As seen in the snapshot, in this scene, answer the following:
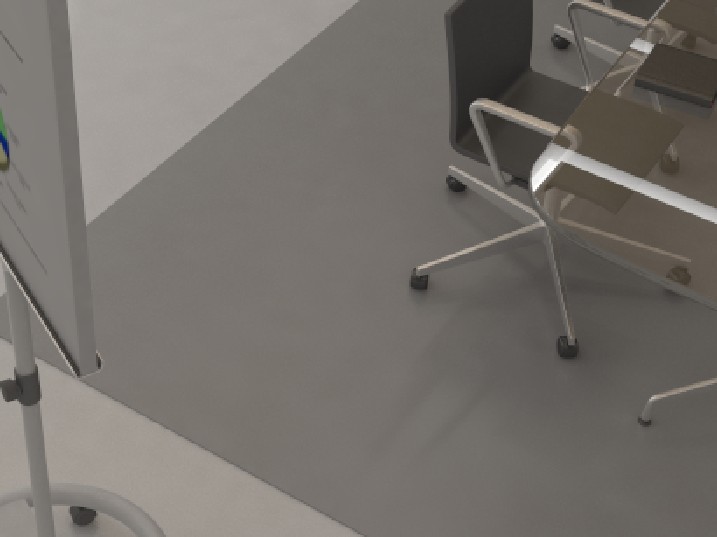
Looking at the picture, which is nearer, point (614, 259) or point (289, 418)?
point (614, 259)

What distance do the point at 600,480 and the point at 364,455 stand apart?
0.55 metres

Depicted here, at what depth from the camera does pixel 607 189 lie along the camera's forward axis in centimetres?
330

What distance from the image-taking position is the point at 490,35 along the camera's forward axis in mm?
3851

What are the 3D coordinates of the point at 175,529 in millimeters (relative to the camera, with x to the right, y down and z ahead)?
(-408, 579, 3495)

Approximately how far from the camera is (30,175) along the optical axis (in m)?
2.30

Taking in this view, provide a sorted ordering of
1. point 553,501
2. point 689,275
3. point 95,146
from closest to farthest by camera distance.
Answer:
point 689,275 → point 553,501 → point 95,146

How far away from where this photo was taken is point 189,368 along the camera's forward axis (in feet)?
12.6

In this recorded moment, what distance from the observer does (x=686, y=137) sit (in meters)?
3.45

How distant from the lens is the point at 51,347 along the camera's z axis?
3879 millimetres

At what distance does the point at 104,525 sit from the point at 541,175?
124 cm

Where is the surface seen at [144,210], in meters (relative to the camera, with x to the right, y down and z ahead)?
(-0.59, -0.16, 4.28)

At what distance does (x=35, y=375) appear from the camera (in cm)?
282

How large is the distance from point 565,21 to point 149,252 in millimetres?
1732

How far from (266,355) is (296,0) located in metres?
1.64

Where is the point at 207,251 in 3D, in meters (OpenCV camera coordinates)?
(-0.41, -0.05, 4.17)

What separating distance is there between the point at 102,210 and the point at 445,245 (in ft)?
3.12

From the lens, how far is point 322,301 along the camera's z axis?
4.05 metres

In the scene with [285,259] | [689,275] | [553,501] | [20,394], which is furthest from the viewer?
[285,259]

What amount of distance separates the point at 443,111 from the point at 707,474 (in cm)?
149

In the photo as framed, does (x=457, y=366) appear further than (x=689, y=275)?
Yes

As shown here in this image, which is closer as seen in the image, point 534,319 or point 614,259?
point 614,259

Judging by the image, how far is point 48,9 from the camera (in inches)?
77.2
